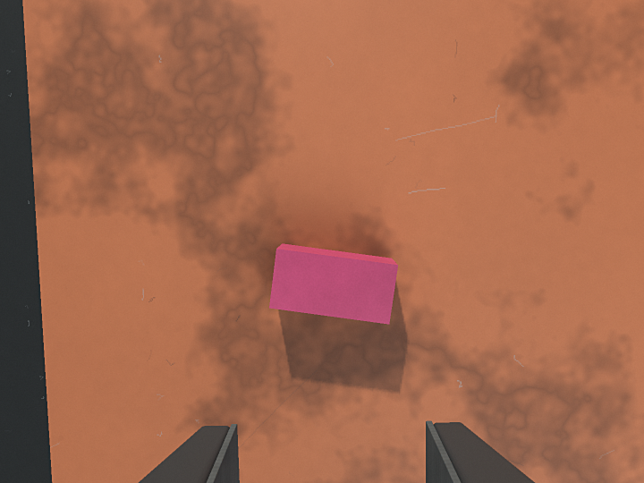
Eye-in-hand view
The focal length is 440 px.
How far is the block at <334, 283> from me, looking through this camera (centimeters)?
19.8 centimeters, roughly.
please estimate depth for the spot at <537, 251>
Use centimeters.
About 21.7 centimeters from the camera.
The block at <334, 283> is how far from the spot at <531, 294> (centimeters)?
I get 10.1 centimeters.
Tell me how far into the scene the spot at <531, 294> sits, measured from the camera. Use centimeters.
Approximately 21.9 centimeters.
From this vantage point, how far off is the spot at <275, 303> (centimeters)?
The camera is 20.0 centimeters from the spot at <275, 303>.
